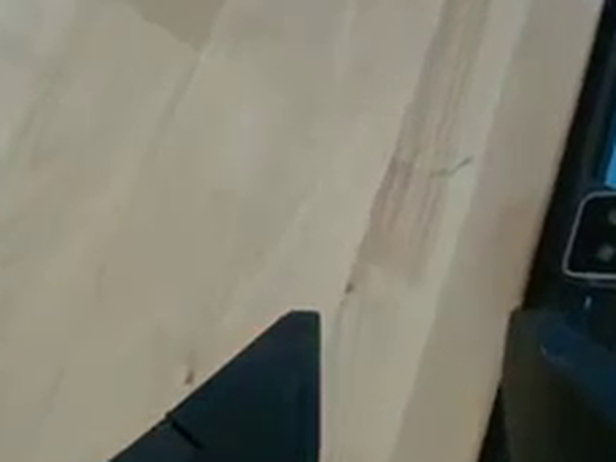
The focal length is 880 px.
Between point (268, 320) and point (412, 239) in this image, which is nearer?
point (268, 320)

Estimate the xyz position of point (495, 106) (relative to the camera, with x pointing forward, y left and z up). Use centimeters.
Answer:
(41.5, -9.0, 6.0)

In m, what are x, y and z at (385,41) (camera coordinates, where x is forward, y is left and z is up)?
(0.382, -0.034, 0.083)

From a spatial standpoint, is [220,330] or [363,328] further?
[363,328]

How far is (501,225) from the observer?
0.411m

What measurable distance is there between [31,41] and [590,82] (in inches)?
11.32

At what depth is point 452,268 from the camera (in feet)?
1.293

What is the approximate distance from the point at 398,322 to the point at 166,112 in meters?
0.134

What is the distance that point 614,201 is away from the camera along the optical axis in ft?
1.316

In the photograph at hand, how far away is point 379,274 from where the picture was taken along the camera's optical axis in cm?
37.3

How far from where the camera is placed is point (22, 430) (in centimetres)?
29.3

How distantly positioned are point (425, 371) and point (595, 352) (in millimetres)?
295

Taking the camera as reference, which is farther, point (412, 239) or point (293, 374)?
point (412, 239)

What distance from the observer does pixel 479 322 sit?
40.0cm

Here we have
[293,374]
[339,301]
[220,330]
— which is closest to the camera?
[293,374]

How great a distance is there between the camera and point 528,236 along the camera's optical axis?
420 millimetres

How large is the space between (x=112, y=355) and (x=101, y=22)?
11.9 cm

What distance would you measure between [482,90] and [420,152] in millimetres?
51

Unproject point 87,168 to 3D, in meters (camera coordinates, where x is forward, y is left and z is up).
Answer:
(0.310, 0.077, 0.022)

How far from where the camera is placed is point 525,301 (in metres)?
0.417

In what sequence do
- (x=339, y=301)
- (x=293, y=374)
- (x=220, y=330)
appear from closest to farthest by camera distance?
(x=293, y=374)
(x=220, y=330)
(x=339, y=301)

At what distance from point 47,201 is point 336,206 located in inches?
4.65

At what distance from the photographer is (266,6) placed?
13.86 inches
